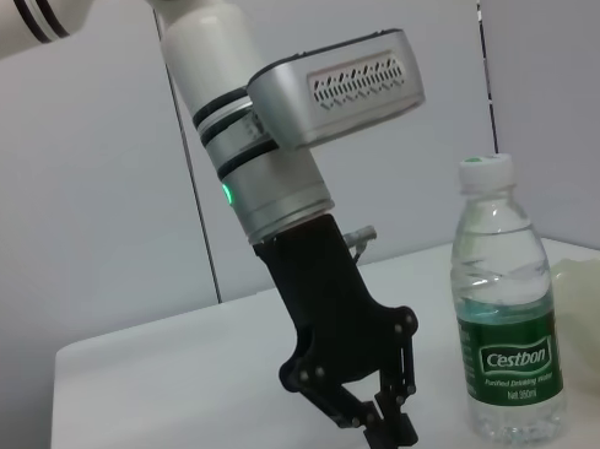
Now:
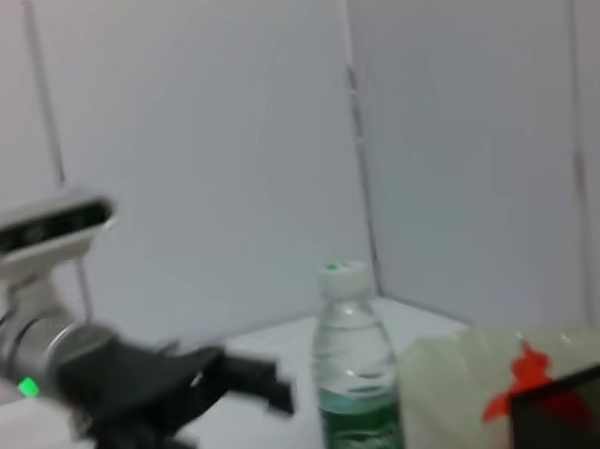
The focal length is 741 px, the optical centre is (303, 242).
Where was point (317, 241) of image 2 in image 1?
[441, 167]
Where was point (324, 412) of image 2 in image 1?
[466, 324]
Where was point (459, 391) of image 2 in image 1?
out of view
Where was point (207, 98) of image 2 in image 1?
[325, 13]
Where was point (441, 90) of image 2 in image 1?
out of view
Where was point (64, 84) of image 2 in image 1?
hidden
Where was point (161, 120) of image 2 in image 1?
[276, 38]
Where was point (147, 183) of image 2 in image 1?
hidden
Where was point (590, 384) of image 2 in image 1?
out of view
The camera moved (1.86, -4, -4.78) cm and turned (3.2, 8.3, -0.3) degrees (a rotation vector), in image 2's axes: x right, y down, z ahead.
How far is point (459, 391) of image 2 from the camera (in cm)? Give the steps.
Same point in image 1: out of view, so can't triangulate
Depth by eye ≈ 67.0 cm
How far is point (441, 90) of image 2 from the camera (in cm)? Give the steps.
Same point in image 1: out of view, so can't triangulate
Depth by eye ≈ 85.5 cm
